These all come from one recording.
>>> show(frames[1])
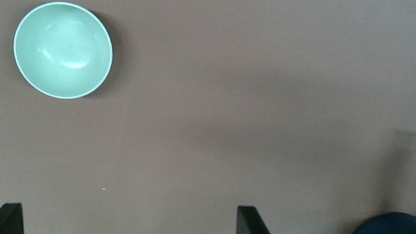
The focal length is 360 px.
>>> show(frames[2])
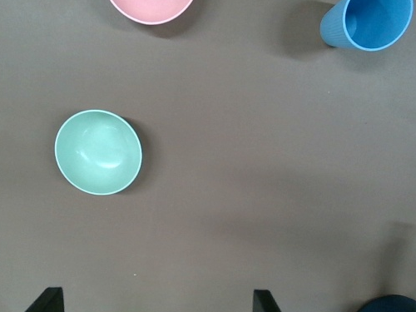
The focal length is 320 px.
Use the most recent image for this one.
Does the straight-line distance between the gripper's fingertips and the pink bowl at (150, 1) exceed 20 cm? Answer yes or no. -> Yes.
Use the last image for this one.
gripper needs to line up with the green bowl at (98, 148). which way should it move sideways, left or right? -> Left.
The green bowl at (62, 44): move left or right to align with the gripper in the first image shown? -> Right.
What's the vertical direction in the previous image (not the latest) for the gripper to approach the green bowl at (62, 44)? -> Up.
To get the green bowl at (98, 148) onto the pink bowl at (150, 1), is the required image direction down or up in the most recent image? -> Up.
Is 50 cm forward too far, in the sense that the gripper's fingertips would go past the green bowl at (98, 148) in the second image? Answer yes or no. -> Yes.
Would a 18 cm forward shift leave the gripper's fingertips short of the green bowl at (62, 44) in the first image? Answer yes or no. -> Yes.
